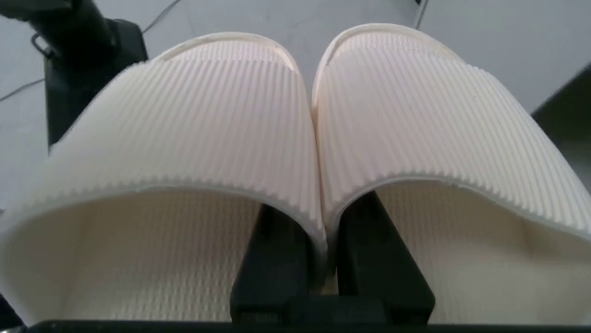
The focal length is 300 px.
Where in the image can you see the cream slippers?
(185,120)

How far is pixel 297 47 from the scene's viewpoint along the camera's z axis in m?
0.80
